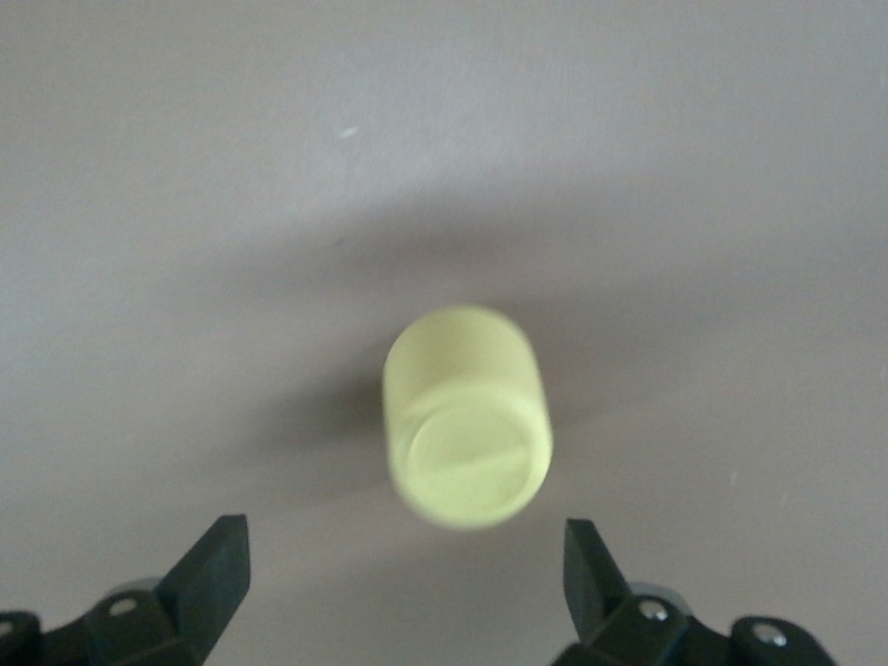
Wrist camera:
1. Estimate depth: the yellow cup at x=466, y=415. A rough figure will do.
around 18 cm
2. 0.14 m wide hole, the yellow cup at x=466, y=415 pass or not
yes
